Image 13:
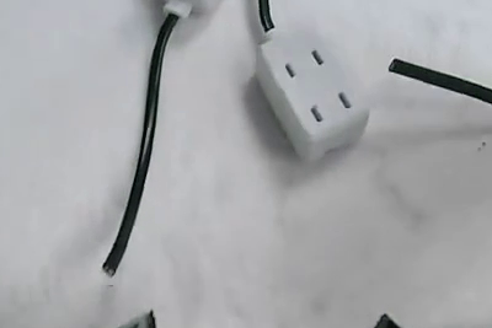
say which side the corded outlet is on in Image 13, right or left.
right
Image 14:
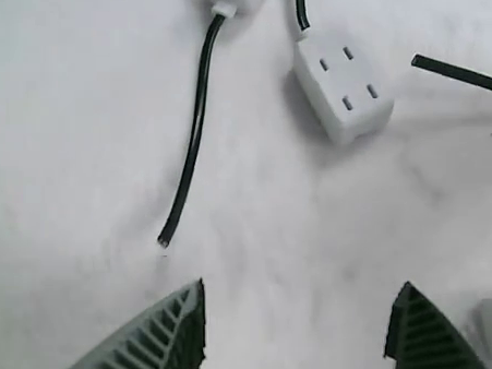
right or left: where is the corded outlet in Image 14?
right
